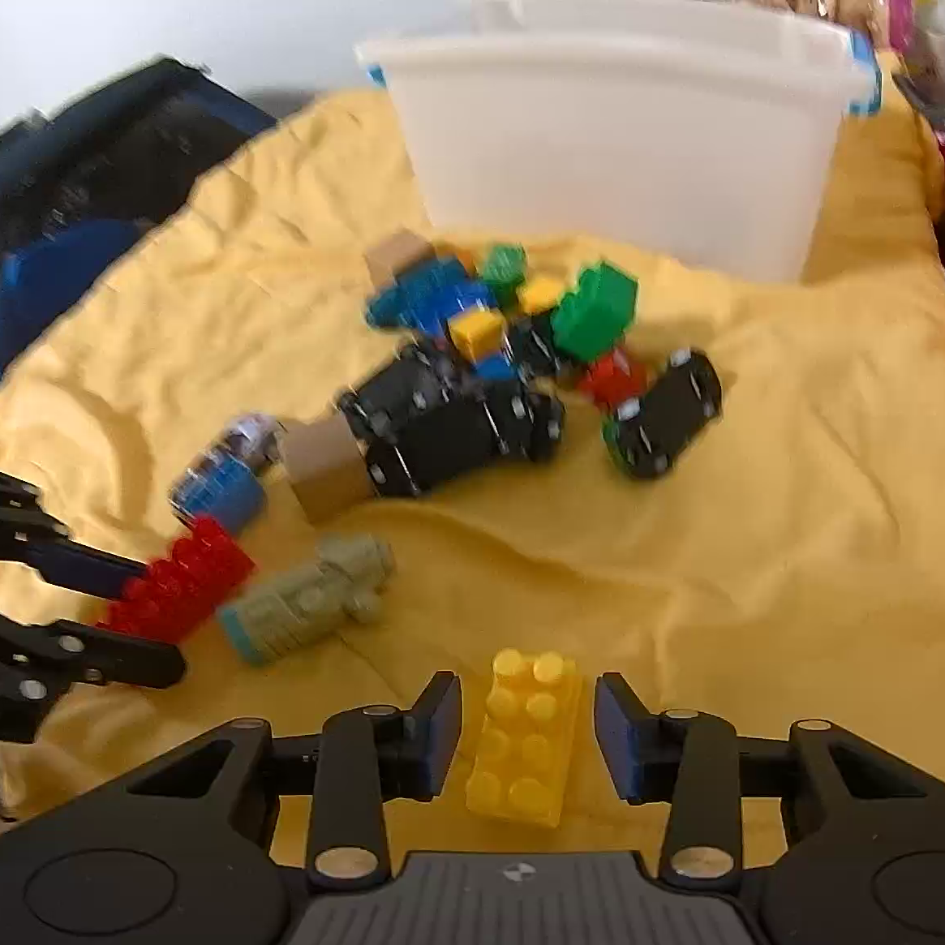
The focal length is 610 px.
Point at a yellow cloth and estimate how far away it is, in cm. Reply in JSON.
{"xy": [819, 569], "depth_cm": 19.1}
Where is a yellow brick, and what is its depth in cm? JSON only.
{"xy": [523, 739], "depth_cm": 15.8}
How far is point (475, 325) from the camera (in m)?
0.25
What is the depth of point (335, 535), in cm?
22.3
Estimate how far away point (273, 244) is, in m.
0.35
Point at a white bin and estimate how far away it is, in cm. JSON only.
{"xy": [616, 163], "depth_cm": 25.8}
